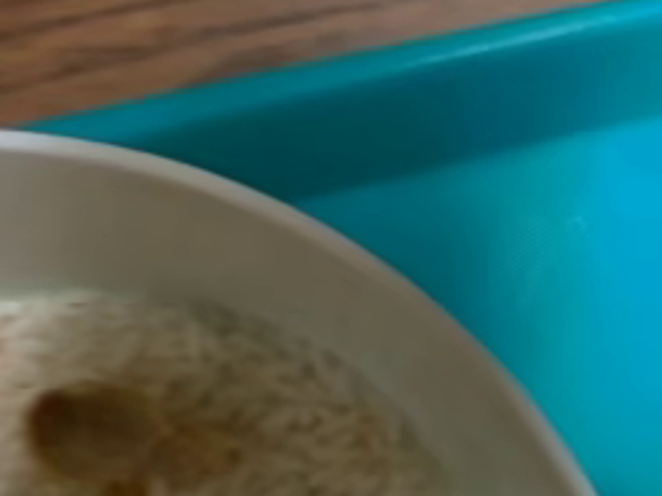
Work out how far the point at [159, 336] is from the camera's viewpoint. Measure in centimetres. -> 10.8 centimetres
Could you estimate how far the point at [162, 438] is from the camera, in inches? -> 4.4 inches
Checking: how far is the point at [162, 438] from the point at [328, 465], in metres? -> 0.020 metres
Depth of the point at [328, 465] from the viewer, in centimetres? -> 10.9 centimetres
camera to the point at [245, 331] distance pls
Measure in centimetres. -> 10.6 centimetres
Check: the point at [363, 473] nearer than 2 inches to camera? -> no
